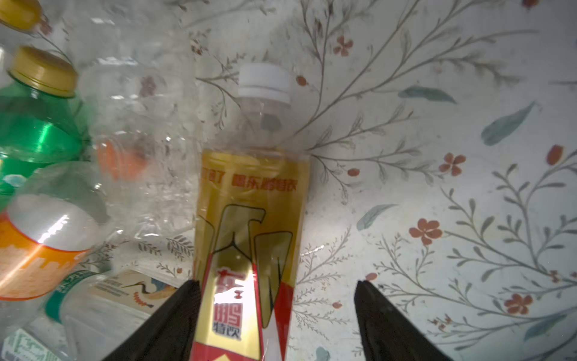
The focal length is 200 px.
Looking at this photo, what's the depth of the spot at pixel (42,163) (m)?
The spot at pixel (42,163) appears at a camera distance of 0.170 metres.

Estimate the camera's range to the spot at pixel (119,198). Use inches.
Looking through the camera, the spot at pixel (119,198) is about 7.4 inches away.

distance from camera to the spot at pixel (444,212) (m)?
From where the picture was taken, the spot at pixel (444,212) is about 0.140 metres away.

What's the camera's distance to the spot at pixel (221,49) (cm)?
The distance from the camera to the spot at pixel (221,49) is 15.0 centimetres.

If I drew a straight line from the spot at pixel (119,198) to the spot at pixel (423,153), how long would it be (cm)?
distance from the spot at pixel (119,198) to the spot at pixel (423,153) is roughly 25.4 centimetres

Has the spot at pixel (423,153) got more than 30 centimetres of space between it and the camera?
No.

